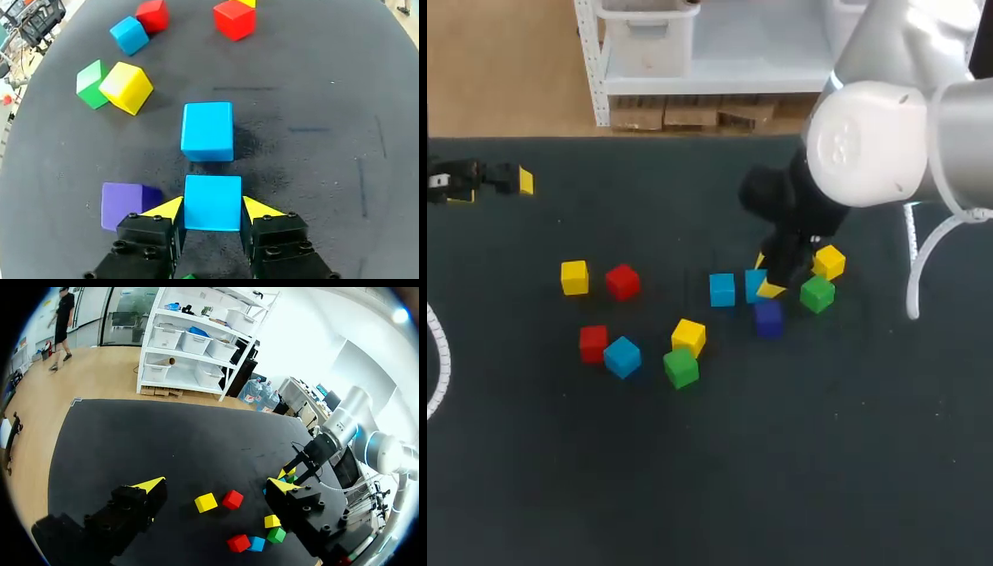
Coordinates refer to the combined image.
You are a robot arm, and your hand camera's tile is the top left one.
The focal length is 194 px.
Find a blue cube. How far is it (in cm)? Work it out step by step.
Pixel: (211, 199)
Endpoints: (183, 201), (241, 204)
Size in pixels = √((241 - 183)² + (204 - 201)²) = 58 px
Physical size ≈ 3.0 cm
Depth = focal length · physical size / size in pixels = 194 · 3.0 / 58 = 10.0 cm
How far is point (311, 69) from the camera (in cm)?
15.9
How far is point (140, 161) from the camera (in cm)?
13.8
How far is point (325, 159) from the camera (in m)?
0.126
